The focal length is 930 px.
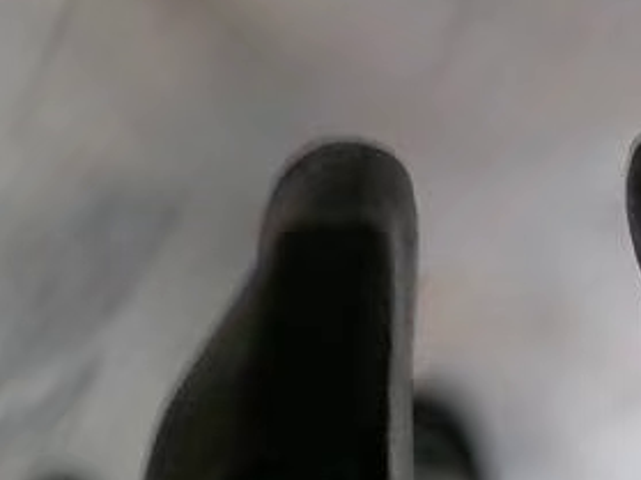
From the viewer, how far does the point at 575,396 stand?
0.586 meters

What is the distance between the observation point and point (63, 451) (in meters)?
0.684

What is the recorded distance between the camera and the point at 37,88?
707mm

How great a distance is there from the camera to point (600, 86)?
601 millimetres

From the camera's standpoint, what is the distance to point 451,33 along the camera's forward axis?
0.622m

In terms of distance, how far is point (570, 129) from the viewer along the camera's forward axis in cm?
60.2

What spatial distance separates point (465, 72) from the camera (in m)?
0.619

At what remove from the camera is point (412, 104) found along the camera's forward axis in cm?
62.8
